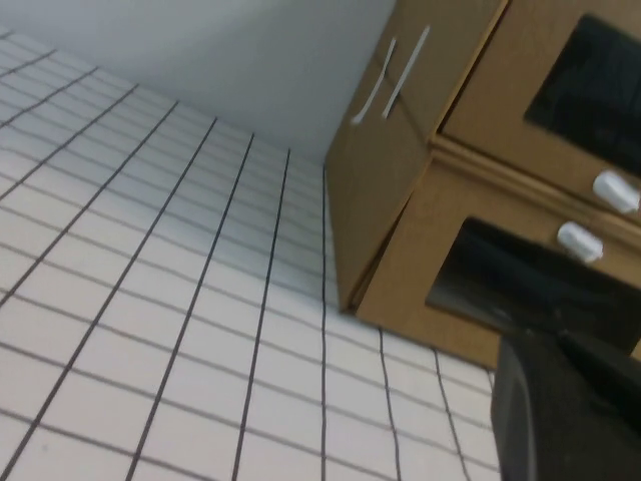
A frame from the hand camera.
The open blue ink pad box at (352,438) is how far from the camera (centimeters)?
No open blue ink pad box in view.
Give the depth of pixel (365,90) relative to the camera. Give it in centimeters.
65.8 cm.
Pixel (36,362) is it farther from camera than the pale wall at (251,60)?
Nope.
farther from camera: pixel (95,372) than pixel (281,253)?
Nope.
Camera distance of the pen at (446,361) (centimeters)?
No pen in view.
